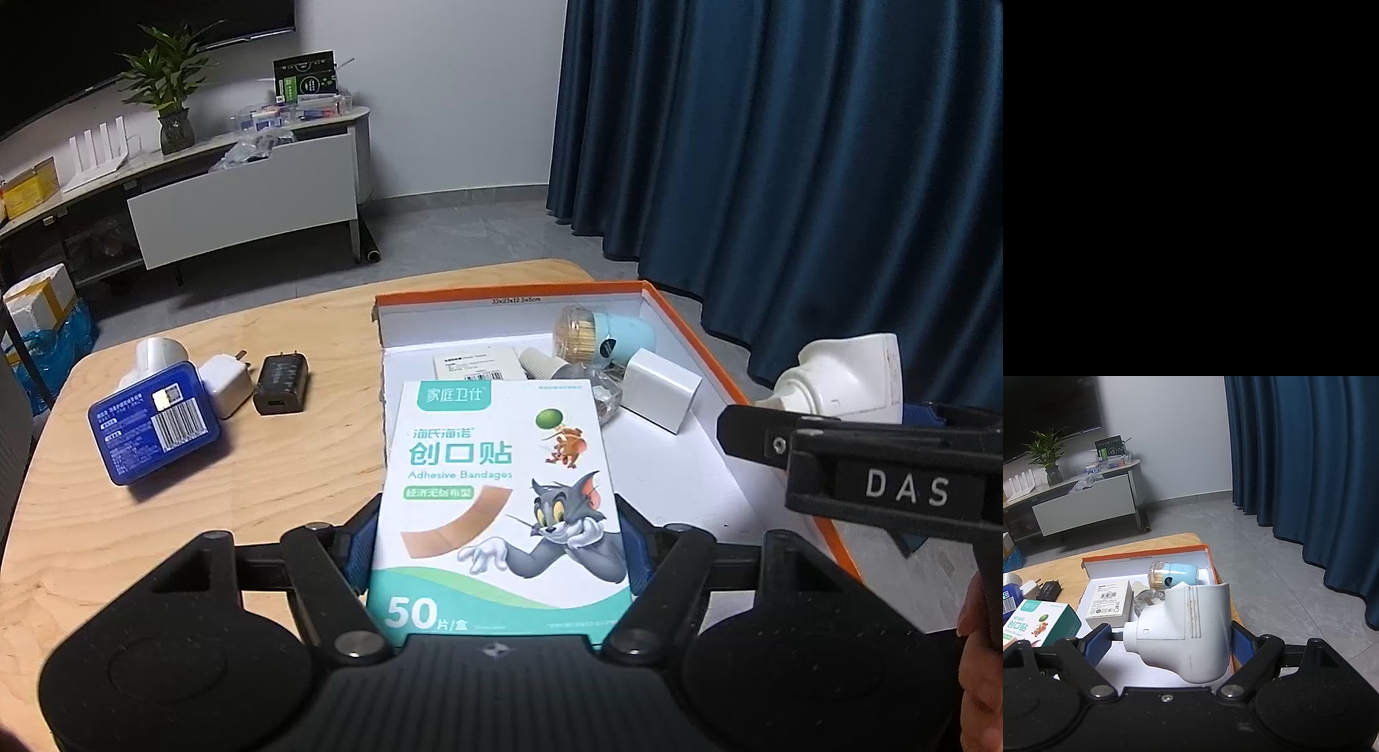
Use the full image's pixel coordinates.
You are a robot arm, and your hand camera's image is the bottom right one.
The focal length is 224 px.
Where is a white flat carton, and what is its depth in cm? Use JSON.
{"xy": [1109, 604], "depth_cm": 30.8}
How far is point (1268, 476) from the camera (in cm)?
109.6
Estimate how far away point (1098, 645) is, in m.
0.108
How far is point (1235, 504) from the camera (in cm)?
162.7
